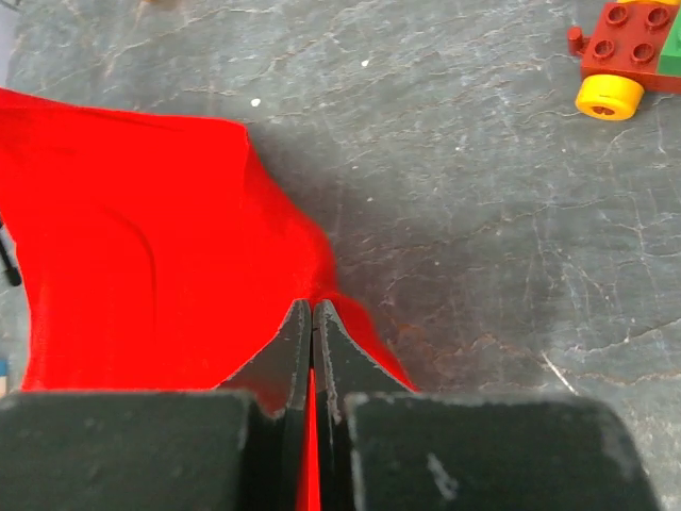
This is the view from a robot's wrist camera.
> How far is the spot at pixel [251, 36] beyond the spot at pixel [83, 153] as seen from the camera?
5.0 cm
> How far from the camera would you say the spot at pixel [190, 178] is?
32.8 cm
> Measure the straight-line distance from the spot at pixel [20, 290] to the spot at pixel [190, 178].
35.1 cm
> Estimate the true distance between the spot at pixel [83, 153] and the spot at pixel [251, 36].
16.4 cm
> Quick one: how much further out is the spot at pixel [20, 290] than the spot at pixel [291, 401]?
45.4 cm
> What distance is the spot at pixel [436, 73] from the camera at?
29.4 cm
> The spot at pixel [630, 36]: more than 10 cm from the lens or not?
yes
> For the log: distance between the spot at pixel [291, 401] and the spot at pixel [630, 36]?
24.0 cm
